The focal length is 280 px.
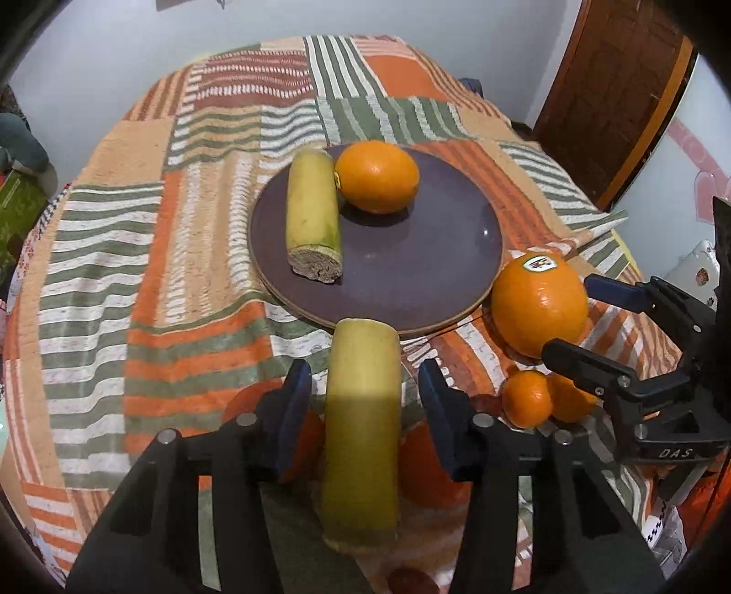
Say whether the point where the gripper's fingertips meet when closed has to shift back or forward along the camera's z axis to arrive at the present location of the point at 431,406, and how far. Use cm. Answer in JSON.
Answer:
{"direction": "back", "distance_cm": 3.4}

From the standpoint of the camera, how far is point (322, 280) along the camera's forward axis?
179mm

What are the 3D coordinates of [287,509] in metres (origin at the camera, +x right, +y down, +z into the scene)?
(-0.038, 0.103, 0.102)

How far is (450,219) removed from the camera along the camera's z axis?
21.9 centimetres

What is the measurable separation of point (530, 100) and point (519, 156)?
6.642ft

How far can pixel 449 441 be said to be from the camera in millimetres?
75

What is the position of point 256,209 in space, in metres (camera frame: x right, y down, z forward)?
(-0.083, -0.065, 0.195)

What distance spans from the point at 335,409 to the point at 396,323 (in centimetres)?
6.6

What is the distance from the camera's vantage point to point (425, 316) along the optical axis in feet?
0.549

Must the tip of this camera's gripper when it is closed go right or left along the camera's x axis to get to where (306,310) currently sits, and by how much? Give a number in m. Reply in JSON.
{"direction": "left", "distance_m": 0.034}

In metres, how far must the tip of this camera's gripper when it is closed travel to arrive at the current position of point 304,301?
0.058

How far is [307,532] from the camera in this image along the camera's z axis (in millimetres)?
97

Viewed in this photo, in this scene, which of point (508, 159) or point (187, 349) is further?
point (508, 159)

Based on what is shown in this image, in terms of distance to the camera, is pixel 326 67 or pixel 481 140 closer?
pixel 481 140

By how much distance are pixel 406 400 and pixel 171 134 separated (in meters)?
0.380

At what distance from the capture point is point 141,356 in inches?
5.41

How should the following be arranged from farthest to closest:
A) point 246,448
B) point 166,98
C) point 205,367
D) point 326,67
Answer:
point 326,67
point 166,98
point 205,367
point 246,448

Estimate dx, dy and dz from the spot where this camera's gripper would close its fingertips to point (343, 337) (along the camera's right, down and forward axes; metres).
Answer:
(-0.011, -0.014, 0.007)

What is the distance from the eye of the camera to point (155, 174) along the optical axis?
0.225m

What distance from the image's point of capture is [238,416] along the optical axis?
0.077 meters

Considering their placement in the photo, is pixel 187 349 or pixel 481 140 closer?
pixel 187 349

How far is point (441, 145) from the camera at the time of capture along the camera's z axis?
28.8cm

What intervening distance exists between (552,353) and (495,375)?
0.042 m

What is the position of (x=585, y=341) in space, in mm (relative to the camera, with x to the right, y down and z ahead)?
(166, 35, 163)

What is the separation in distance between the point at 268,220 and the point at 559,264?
0.649 ft

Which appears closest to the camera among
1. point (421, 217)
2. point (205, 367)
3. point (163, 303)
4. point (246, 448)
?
point (246, 448)

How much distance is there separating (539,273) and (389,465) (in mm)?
125
